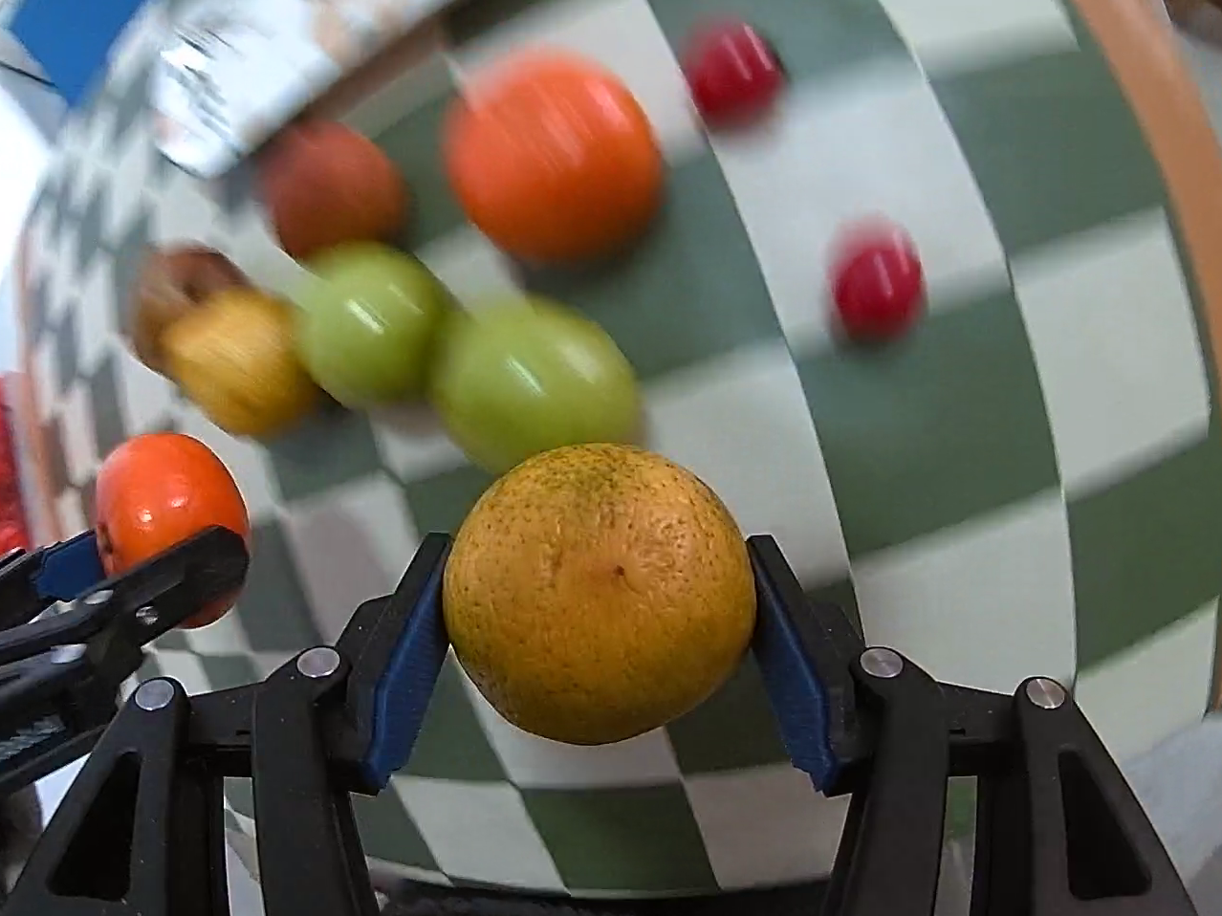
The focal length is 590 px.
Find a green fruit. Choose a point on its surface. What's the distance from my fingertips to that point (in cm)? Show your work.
Where the fingertips would meet: at (602, 555), depth ≈ 12.9 cm
Green fruit: at (530, 378), depth ≈ 14.9 cm
Forward = object depth - fingertip depth = 14.9 - 12.9 = 2.0 cm
Right of the fingertips ≈ -1.8 cm
Down from the fingertips ≈ -4.0 cm
Distance = √(forward² + right² + down²) = √(2.0² + (-1.8)² + (-4.0)²) = 4.8 cm
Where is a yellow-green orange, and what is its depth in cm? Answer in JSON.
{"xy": [599, 589], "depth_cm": 8.1}
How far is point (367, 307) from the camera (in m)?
0.167
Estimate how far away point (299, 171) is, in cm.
17.3
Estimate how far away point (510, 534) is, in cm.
8.9
